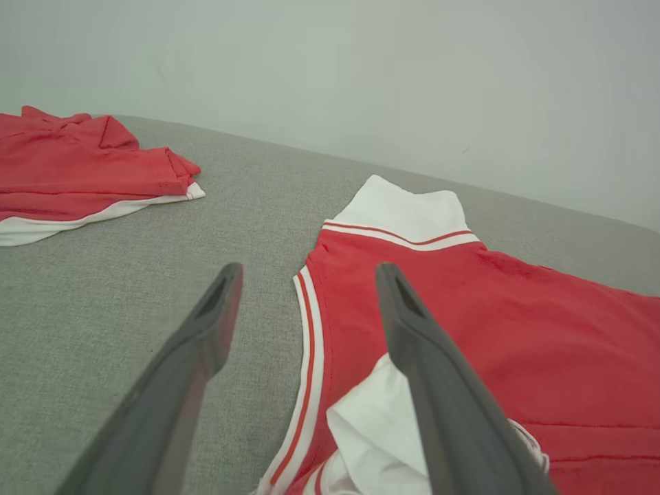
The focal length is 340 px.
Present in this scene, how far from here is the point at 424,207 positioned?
343mm

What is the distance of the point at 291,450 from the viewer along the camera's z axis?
18.0 cm

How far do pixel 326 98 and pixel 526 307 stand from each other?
44.3 centimetres

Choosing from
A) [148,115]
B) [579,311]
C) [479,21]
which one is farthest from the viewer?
[148,115]

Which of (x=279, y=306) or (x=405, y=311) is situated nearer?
(x=405, y=311)

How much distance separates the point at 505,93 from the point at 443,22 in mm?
167

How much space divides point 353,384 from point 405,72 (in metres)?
0.51

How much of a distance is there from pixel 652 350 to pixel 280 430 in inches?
13.48

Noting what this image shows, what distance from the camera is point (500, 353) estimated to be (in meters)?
0.26

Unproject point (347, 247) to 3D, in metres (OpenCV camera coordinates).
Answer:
(0.014, 0.000, 0.290)

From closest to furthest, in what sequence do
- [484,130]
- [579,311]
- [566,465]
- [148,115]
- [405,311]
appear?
[405,311], [566,465], [579,311], [148,115], [484,130]

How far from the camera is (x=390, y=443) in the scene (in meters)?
0.16

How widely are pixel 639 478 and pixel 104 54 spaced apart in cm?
77.0

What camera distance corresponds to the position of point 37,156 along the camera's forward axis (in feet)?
0.85

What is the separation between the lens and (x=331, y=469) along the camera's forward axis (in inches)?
6.21

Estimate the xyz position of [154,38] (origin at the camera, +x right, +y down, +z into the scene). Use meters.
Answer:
(-0.273, -0.326, 0.485)

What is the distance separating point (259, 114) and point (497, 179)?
0.48m

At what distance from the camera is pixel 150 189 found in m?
0.26

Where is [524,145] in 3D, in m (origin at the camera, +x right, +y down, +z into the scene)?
(0.363, -0.192, 0.646)

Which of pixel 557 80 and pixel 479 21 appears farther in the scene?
pixel 557 80

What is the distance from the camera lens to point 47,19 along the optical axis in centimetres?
45.1

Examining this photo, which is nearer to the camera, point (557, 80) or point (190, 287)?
point (190, 287)

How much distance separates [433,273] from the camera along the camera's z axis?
0.980 ft
